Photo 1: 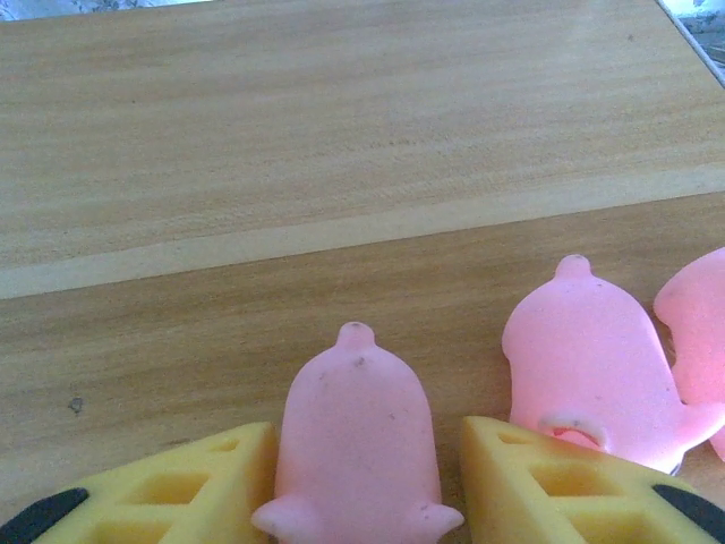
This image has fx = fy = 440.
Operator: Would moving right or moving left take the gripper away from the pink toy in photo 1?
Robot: Left
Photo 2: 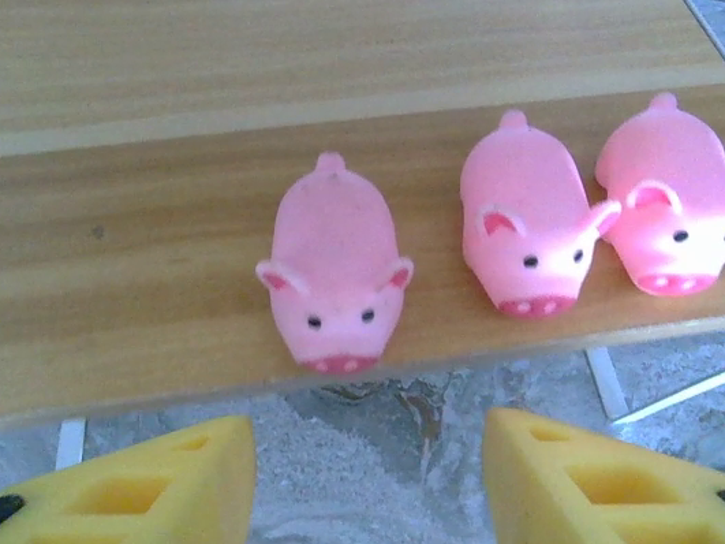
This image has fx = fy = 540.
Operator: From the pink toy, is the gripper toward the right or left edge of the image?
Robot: Left
